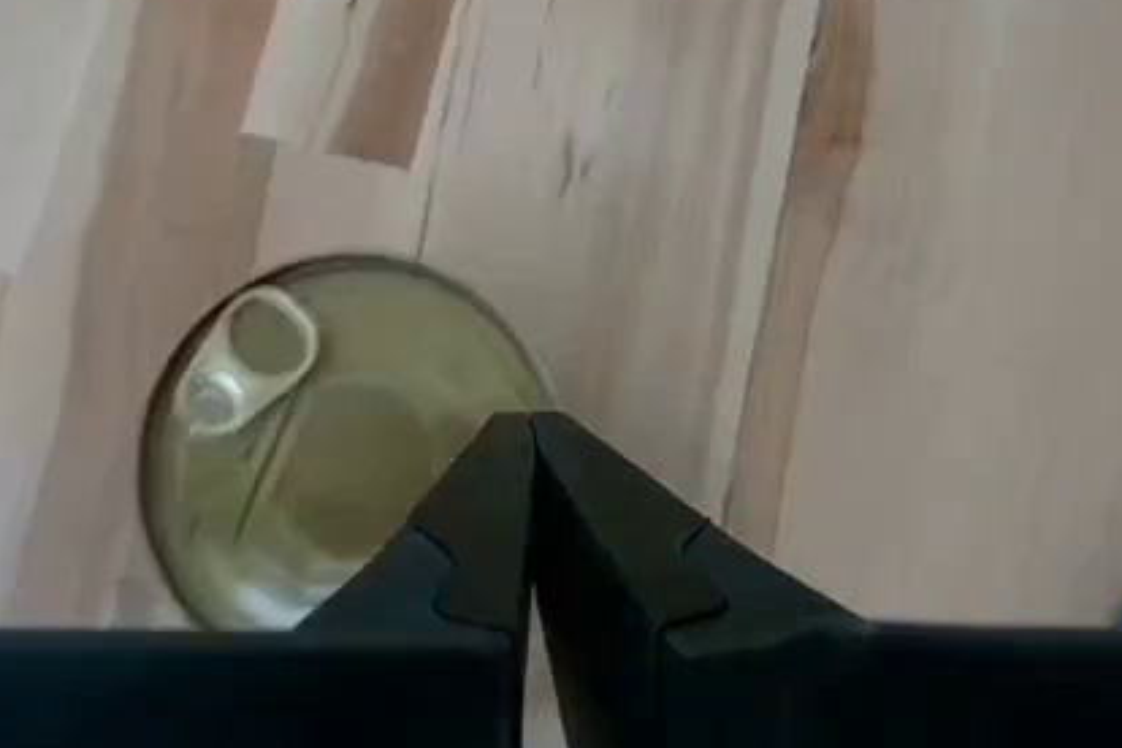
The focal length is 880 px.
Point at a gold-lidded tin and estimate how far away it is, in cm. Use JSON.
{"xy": [307, 437], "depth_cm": 17.6}
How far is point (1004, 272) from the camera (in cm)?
20.3
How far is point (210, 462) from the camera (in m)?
0.175
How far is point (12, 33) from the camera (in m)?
0.226
